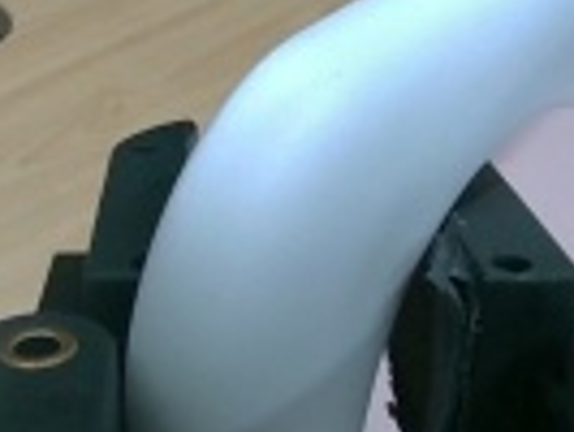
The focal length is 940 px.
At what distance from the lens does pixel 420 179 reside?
0.295 feet

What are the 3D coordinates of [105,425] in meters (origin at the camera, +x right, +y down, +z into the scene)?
(-0.013, 0.015, 0.068)

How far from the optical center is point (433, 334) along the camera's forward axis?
89 millimetres

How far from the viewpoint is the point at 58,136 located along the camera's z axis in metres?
0.42

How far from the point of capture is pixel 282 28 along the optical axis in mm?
524

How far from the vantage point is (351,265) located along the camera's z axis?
86mm

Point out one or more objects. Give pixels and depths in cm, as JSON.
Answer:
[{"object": "handle", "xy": [282, 295], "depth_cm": 8.2}]

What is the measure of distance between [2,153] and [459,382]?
352 millimetres

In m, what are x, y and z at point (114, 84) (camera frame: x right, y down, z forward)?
(-0.085, -0.065, 0.457)

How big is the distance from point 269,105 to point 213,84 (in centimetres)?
39.7

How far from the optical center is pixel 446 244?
91 mm

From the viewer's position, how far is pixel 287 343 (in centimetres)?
8.4

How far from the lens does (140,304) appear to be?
0.09 metres
